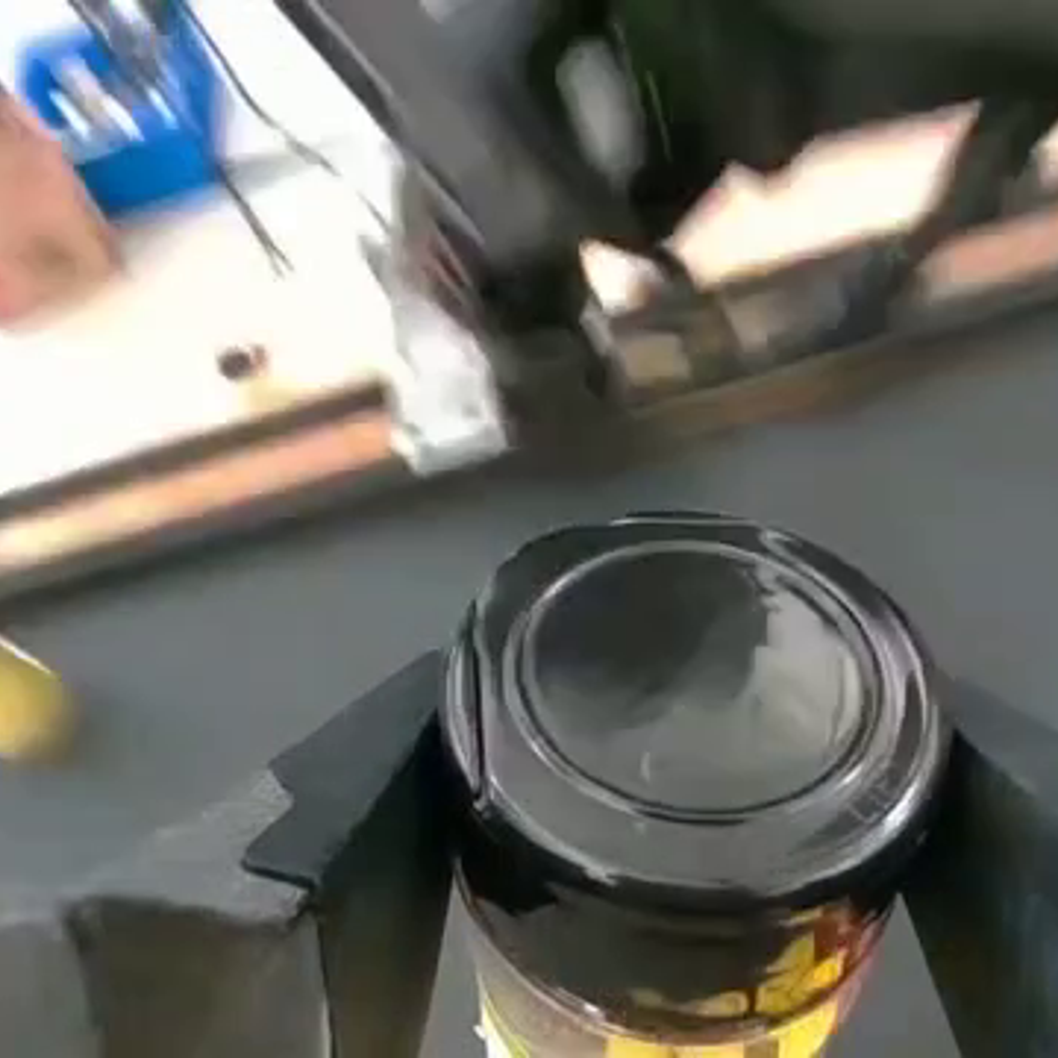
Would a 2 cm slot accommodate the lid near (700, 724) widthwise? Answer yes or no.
no

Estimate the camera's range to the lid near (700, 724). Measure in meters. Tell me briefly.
The depth of the lid near (700, 724) is 0.084 m.

